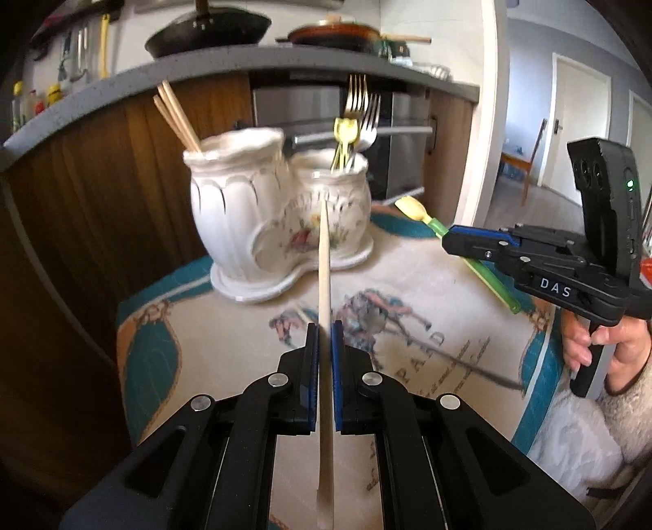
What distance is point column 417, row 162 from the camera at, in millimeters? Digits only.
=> 752
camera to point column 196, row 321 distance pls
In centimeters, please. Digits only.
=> 22.3
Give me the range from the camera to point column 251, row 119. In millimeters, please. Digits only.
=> 378
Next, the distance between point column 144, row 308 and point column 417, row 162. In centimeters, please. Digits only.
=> 83.8
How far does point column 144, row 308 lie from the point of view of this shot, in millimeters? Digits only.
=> 227
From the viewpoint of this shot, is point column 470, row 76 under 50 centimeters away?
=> No
